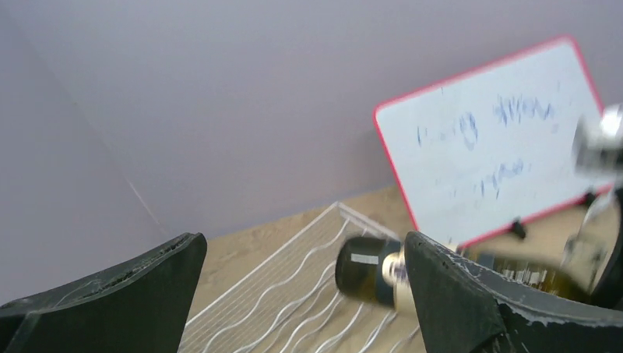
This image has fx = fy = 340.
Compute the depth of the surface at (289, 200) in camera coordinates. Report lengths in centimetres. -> about 80.3 centimetres
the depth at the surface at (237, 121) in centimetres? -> about 67.5 centimetres
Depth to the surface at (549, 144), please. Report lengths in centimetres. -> about 61.0 centimetres
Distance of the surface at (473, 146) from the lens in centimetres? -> about 61.1 centimetres
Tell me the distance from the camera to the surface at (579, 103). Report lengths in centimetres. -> about 61.4 centimetres
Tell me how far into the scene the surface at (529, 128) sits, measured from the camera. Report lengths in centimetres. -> about 61.2 centimetres
